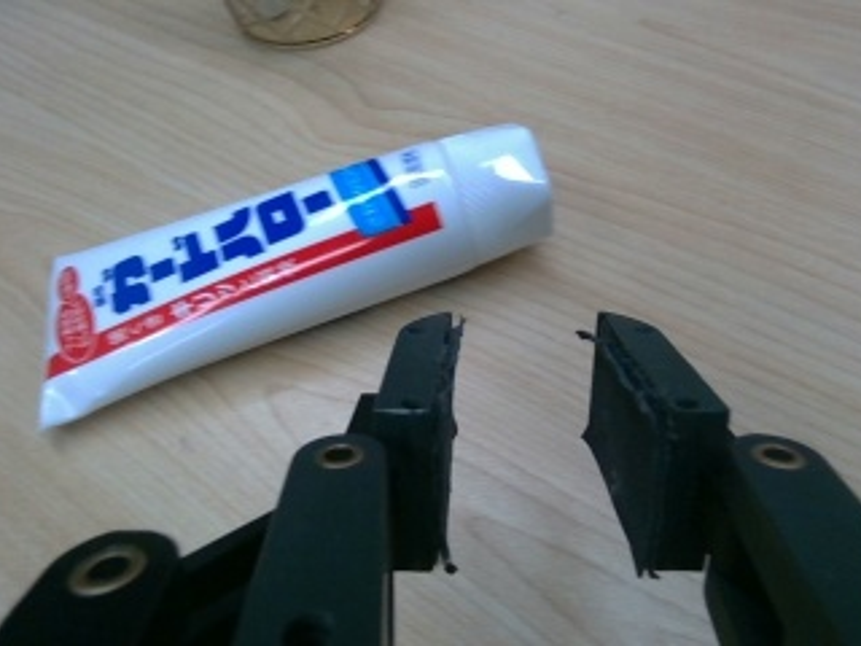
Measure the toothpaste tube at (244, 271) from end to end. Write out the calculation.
Actual span ≈ 14.7 cm
Endpoints: (47, 346), (540, 160)
Span in pixels = √((540 − 47)² + (346 − 160)²) = 527 px
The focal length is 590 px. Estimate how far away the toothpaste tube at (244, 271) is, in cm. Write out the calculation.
Depth = focal length × actual span ÷ span in pixels = 590 × 14.7 ÷ 527 = 16.5 cm
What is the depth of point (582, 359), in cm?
16.9
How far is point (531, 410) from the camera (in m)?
0.161
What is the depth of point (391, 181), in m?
0.159
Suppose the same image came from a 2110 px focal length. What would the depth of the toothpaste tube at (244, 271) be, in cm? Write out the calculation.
Depth = focal length × actual span ÷ span in pixels = 2110 × 14.7 ÷ 527 = 58.9 cm
